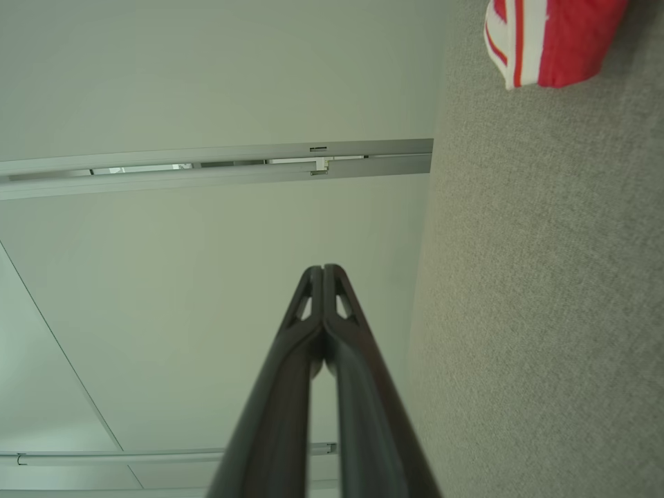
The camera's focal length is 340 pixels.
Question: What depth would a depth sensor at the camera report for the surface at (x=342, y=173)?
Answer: 26.3 inches

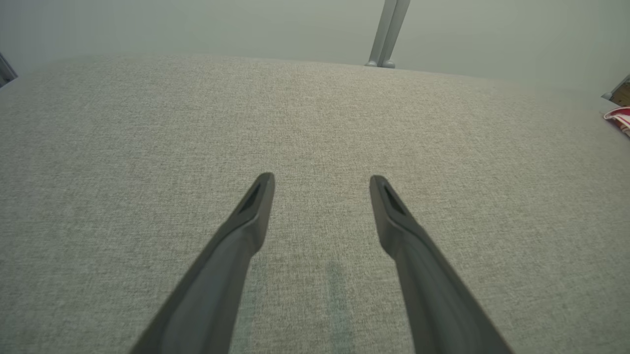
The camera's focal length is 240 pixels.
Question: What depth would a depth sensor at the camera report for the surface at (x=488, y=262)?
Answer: 6.3 inches

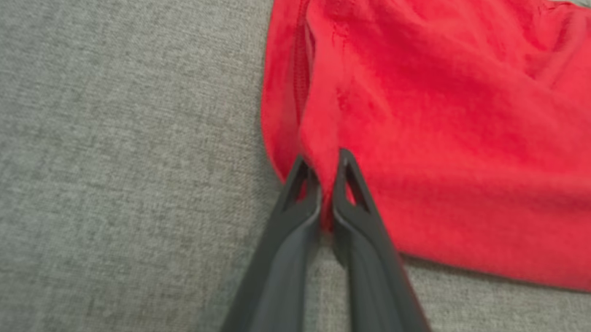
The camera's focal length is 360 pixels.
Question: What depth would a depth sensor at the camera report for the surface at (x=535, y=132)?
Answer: 5.8 inches

